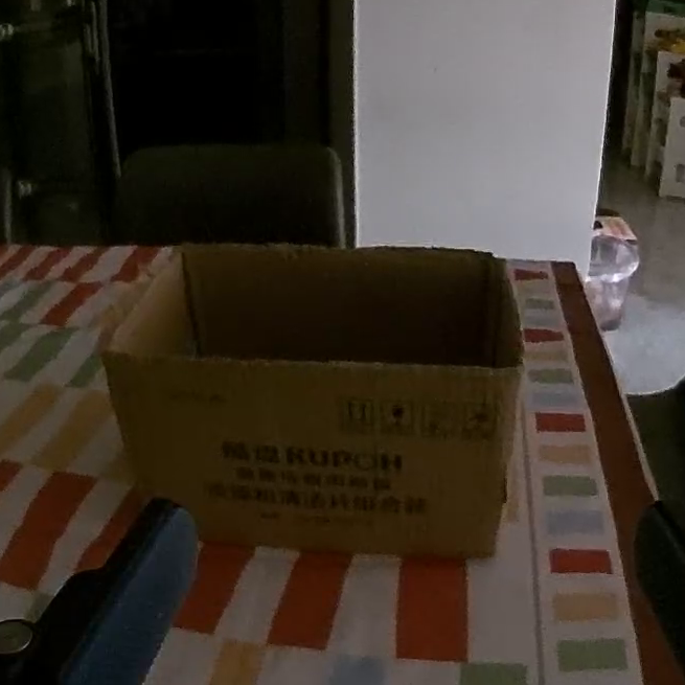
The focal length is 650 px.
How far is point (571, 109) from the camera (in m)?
1.437
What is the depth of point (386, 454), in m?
0.347
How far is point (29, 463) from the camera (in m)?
0.450
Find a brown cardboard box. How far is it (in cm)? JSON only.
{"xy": [298, 394], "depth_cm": 32.8}
